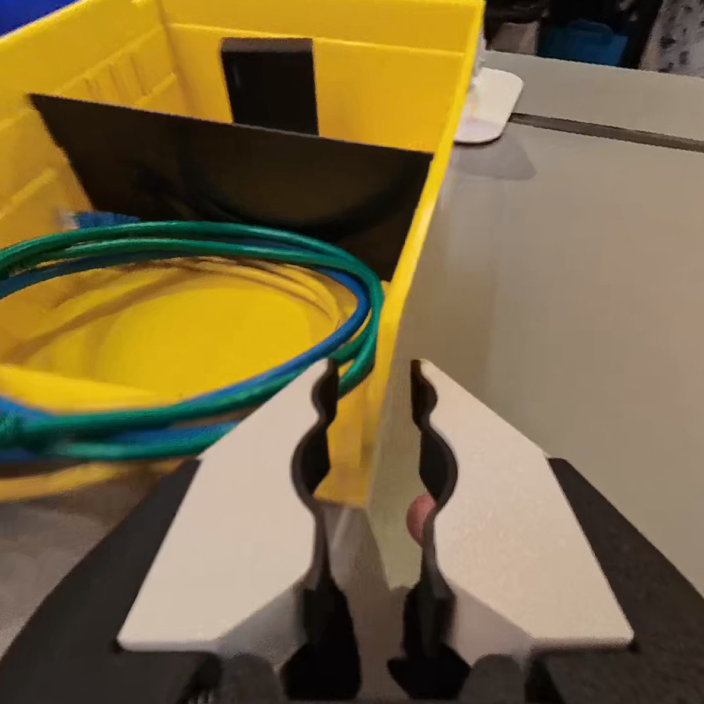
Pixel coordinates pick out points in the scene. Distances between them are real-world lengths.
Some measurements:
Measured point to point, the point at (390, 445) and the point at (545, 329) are 115 mm apart.
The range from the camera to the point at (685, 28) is 1854 mm.
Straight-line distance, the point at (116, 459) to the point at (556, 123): 455 mm.
